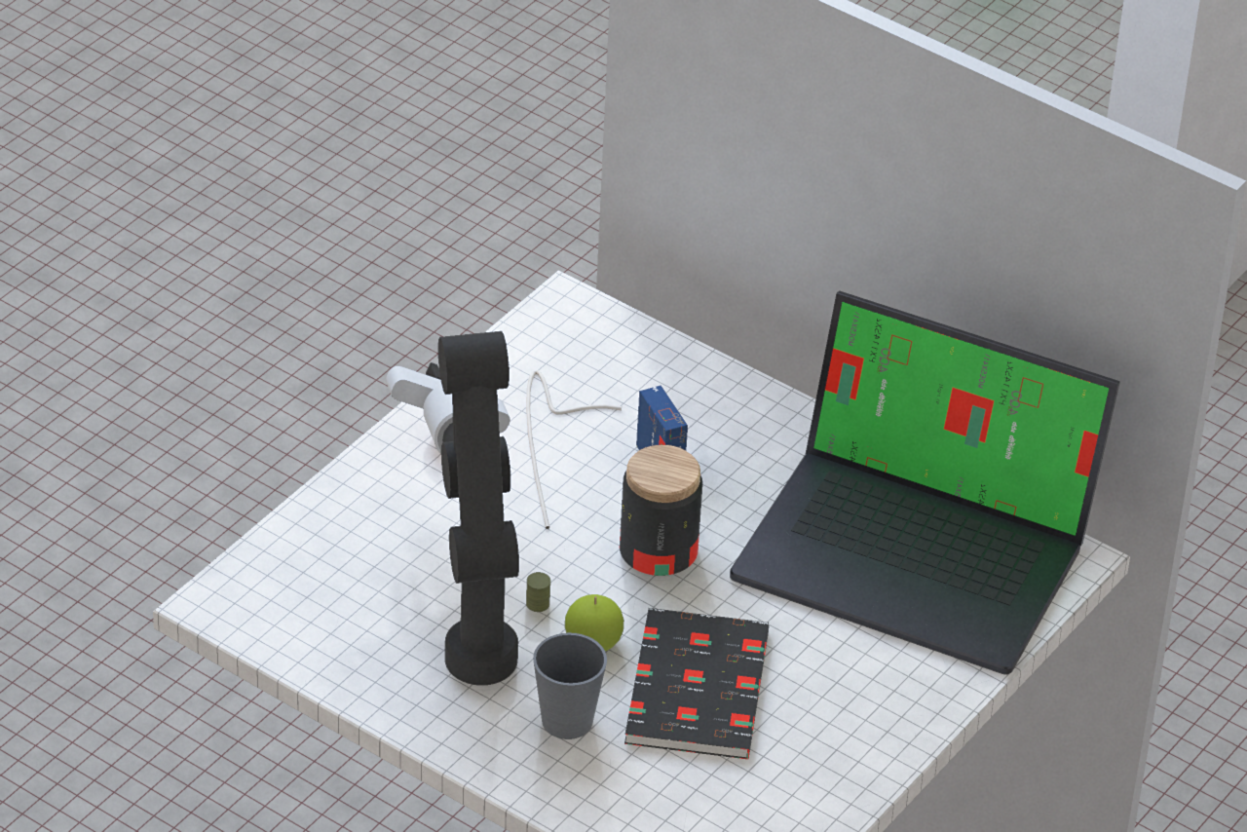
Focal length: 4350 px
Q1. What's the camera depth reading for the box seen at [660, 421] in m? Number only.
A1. 4.90

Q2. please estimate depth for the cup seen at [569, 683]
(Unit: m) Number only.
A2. 4.57

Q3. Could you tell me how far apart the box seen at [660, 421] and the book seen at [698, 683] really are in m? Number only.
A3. 0.35

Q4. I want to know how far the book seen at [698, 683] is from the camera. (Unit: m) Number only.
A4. 4.69

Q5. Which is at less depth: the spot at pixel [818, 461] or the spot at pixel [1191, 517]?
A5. spot at pixel [818, 461]

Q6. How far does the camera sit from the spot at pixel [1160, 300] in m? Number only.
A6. 4.78

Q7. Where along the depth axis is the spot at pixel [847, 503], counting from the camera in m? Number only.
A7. 4.91

